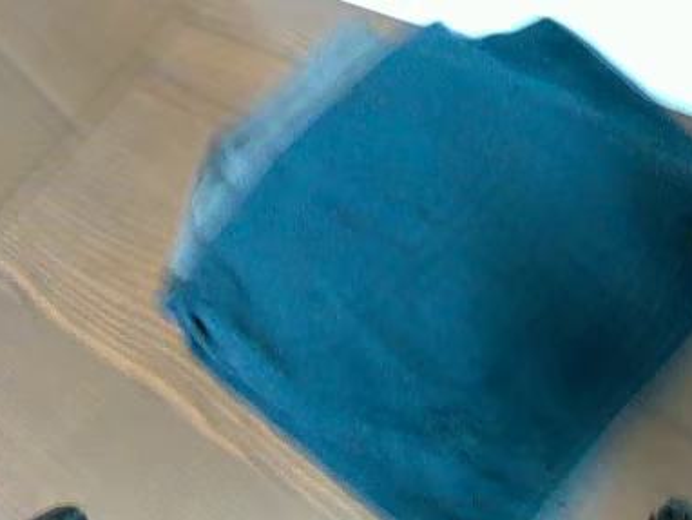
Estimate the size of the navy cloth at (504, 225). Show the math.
Actual span ≈ 31.1 cm
Opposite edges: (309, 452), (627, 83)
Span in pixels = √((627 - 309)² + (452 - 83)²) = 487 px
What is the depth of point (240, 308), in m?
0.35
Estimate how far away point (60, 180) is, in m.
0.48
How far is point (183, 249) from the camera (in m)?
0.41
